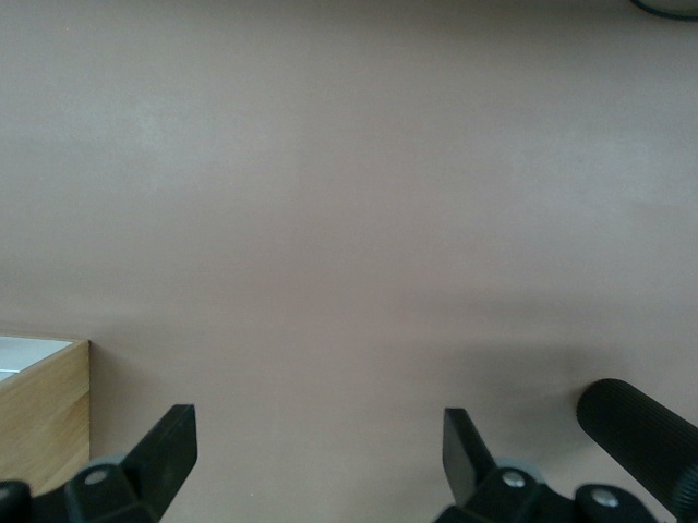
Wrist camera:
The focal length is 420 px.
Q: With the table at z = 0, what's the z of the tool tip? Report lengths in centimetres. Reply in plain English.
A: I'd estimate 41.3 cm.
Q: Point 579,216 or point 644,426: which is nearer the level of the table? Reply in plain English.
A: It's point 579,216.
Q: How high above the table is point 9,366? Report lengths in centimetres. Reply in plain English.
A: Its height is 9.9 cm.
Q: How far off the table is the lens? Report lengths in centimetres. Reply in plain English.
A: The camera is at 56.6 cm.
